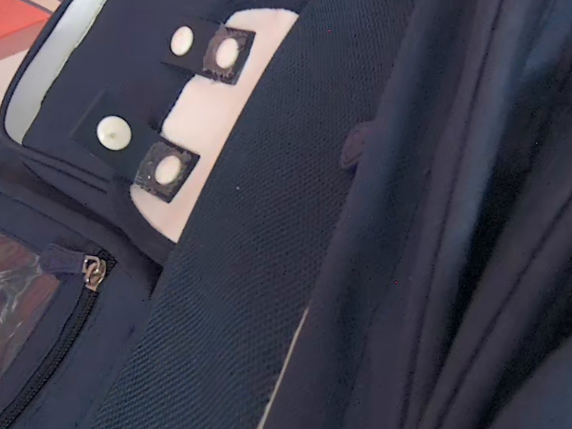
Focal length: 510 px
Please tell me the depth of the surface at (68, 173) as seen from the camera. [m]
About 0.301 m from the camera.
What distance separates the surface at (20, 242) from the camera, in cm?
The depth is 29.0 cm.
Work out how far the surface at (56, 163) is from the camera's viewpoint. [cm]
Roughly 30.5 cm from the viewpoint.
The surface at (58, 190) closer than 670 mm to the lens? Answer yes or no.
yes
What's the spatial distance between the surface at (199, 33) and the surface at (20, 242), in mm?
Somewhere around 138 mm.
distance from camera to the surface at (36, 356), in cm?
Looks like 25.8 cm.
